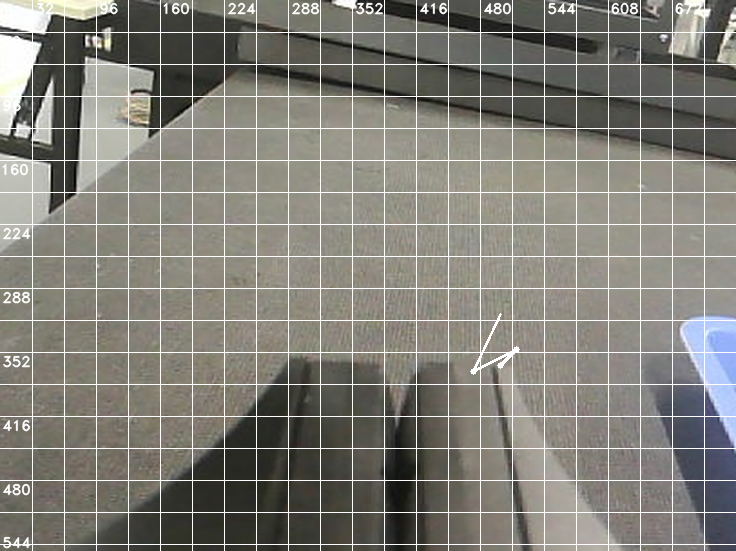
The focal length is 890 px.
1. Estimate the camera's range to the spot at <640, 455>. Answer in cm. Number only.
39.2
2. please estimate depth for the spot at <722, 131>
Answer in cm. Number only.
90.9
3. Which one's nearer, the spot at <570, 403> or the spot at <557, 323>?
spot at <570, 403>
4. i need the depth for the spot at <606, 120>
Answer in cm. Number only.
91.6
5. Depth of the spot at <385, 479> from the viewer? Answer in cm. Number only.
9.0
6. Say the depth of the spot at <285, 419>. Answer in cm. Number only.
9.7
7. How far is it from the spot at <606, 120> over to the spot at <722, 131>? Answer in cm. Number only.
11.7
